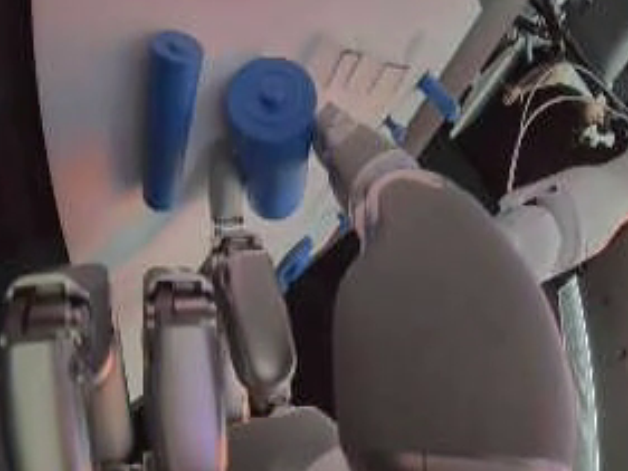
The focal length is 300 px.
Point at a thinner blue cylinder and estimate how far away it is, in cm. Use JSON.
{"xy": [175, 59], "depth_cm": 6.8}
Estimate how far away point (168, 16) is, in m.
0.071
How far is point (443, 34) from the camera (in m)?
0.226
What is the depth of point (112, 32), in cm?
6.2
